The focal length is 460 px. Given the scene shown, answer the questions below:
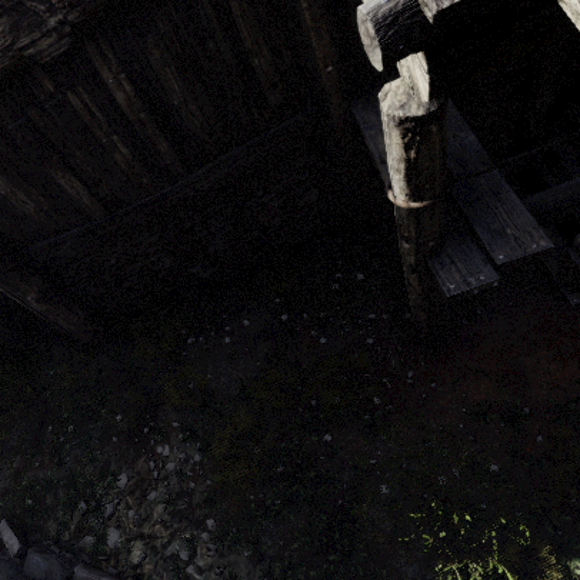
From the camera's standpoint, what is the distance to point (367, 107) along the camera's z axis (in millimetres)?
5329

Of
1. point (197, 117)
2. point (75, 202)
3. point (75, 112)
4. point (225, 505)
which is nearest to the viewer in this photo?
point (75, 112)

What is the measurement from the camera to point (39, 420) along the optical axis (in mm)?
7471

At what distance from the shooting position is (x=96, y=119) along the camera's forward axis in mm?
4713

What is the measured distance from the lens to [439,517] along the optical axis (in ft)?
16.9

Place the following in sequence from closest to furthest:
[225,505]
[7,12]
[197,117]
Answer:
[7,12]
[197,117]
[225,505]

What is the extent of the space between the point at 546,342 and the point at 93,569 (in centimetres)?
647

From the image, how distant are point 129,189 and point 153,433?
3.59 metres

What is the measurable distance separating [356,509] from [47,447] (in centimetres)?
492

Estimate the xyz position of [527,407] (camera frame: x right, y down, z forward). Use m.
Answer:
(2.76, 1.36, 5.80)

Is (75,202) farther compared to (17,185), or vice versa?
(75,202)

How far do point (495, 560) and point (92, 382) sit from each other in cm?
604

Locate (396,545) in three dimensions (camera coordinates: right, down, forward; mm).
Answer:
(1172, 2877, 5544)

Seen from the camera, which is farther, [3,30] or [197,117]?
[197,117]

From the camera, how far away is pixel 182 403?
6831 millimetres

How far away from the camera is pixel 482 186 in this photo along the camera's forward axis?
4515 mm

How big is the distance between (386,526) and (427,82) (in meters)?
4.92

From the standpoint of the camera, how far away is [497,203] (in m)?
4.41

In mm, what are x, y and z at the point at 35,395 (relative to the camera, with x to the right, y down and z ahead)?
(-4473, 1816, 7697)

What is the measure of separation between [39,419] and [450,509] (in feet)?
20.9

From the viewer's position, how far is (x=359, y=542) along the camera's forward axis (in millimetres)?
5545

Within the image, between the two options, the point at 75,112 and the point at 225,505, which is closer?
the point at 75,112

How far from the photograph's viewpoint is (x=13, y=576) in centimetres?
608
